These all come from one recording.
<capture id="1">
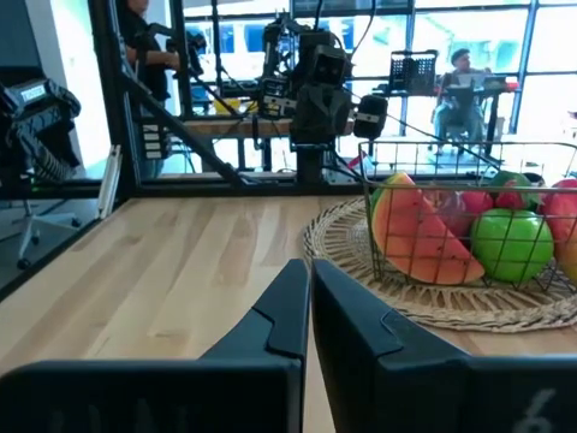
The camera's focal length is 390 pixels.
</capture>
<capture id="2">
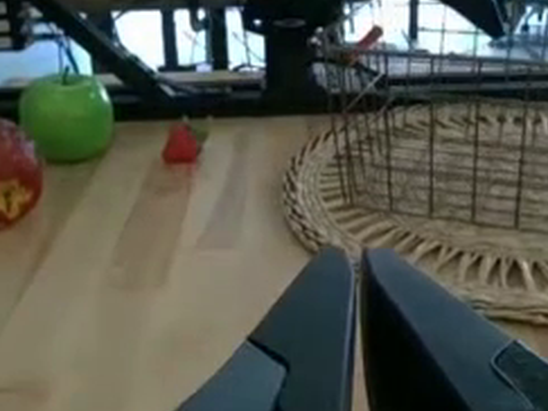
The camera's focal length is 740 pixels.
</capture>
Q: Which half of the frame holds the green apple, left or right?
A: left
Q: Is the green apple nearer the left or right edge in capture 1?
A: right
